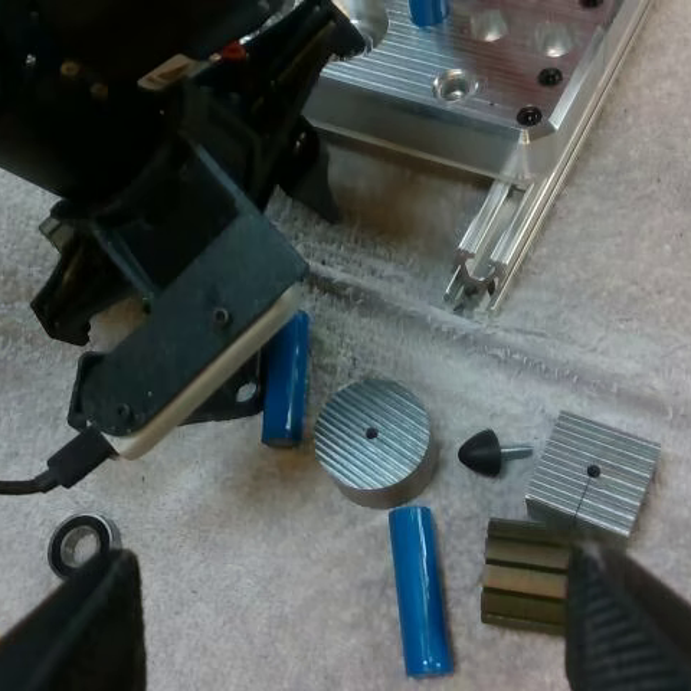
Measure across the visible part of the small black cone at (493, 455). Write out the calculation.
Physical span ~ 1.6 cm
Edge pixels: (486, 477), (499, 442)
Apparent span = sqrt((499 - 486)**2 + (477 - 442)**2) = 37 px
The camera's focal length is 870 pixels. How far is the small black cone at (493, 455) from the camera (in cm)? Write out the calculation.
Distance = focal length * physical span / apparent span = 870 * 1.6 / 37 = 37.6 cm
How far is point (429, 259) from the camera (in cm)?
42.3
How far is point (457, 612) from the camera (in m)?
0.35
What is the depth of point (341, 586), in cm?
36.7
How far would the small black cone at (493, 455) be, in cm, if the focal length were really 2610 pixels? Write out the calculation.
Distance = focal length * physical span / apparent span = 2610 * 1.6 / 37 = 112.9 cm
